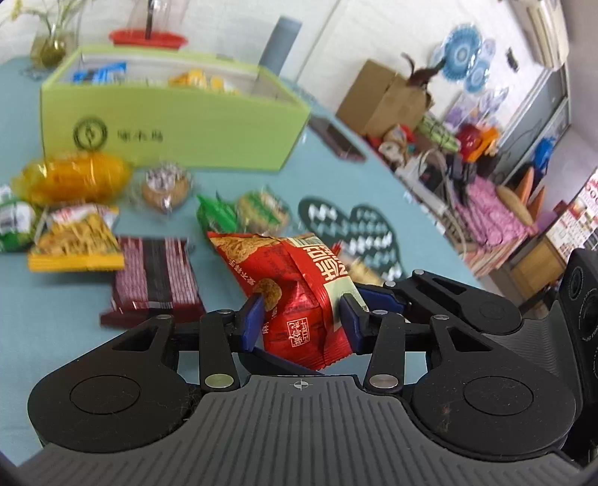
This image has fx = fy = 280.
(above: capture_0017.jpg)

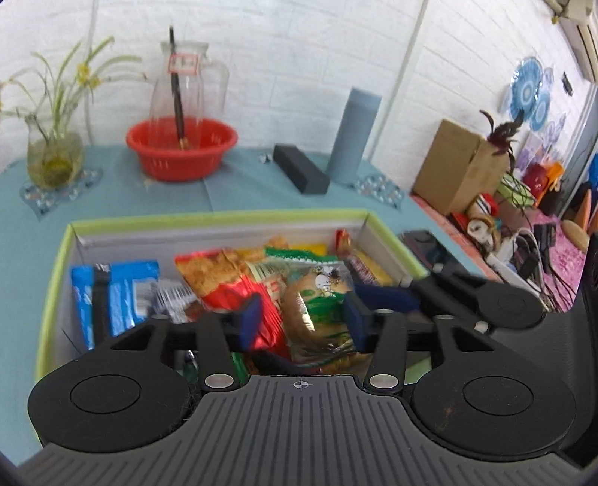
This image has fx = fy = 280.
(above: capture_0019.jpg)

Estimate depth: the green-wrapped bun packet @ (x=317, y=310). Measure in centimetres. 14.2 cm.
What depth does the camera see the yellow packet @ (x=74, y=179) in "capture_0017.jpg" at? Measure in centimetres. 15.6 cm.
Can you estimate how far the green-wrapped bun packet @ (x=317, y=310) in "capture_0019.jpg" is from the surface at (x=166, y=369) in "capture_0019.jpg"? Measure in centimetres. 9.1 cm.
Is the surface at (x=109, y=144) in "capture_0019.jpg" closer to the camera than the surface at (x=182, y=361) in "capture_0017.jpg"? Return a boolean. False
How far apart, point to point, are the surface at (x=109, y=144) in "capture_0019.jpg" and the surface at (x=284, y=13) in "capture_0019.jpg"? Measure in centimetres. 41.6 cm.
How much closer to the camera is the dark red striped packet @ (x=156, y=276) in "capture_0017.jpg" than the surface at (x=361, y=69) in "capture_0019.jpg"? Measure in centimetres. 35.9 cm.
